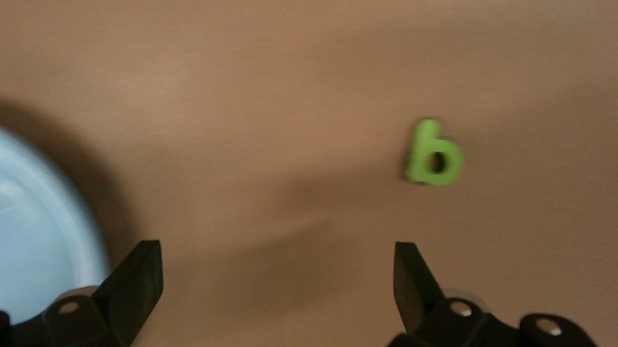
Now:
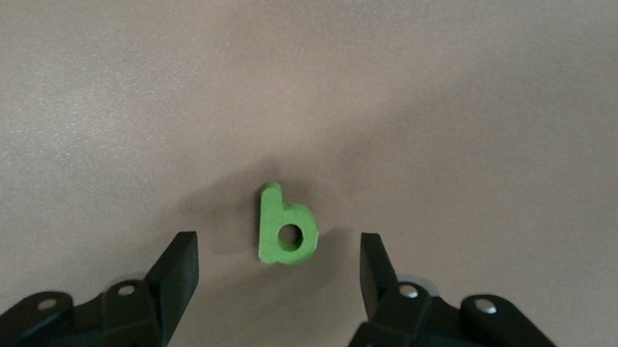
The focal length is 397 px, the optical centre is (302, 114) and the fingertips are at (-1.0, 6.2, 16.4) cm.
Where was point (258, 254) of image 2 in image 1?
[407, 173]
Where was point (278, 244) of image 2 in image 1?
[426, 166]
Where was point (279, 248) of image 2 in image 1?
[426, 170]
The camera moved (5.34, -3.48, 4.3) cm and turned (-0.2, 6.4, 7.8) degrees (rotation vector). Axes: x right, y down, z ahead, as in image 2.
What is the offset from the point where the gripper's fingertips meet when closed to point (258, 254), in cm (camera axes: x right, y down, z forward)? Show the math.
Match in image 1: (407, 173)
Lens distortion: small
With the camera's turn undone = (407, 173) rotated by (0.2, -6.4, -7.8) degrees = (368, 159)
Disparity in x = 368 - 258 = 110 px
Pixels from centre = 368 - 302 = 66 px
Depth = (focal length * move right - pixels from centre * move ahead) / disparity = (397 * 5.34 - 66 * 4.3) / 110 = (2119.98 - 283.8) / 110 = 1836.18 / 110 = 16.7 cm
Right of the camera = (x - centre x) * depth / focal length = (258 - 302) * 16.7 / 397 = -1.9 cm
Down from the camera = (y - centre y) * depth / focal length = (254 - 114) * 16.7 / 397 = 5.9 cm
Offset = (right, down, depth) - fingertips = (-1.9, 5.9, 16.7) - (-1.0, 6.2, 16.4) = (-0.9, -0.3, 0.3) cm
Is that point where the fingertips would close? yes
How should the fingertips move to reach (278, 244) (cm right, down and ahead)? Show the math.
Match in image 1: (426, 166)
Lens distortion: small
With the camera's turn undone = (426, 166) rotated by (0.2, -6.4, -7.8) degrees = (384, 149)
Disparity in x = 384 - 278 = 106 px
Pixels from centre = 384 - 302 = 82 px
Depth = (focal length * move right - pixels from centre * move ahead) / disparity = (397 * 5.34 - 82 * 4.3) / 106 = (2119.98 - 352.6) / 106 = 1767.38 / 106 = 16.7 cm
Right of the camera = (x - centre x) * depth / focal length = (278 - 302) * 16.7 / 397 = -1.0 cm
Down from the camera = (y - centre y) * depth / focal length = (244 - 114) * 16.7 / 397 = 5.5 cm
Offset = (right, down, depth) - fingertips = (-1.0, 5.5, 16.7) - (-1.0, 6.2, 16.4) = (0.0, -0.7, 0.3) cm
Is that point where the fingertips would close? yes
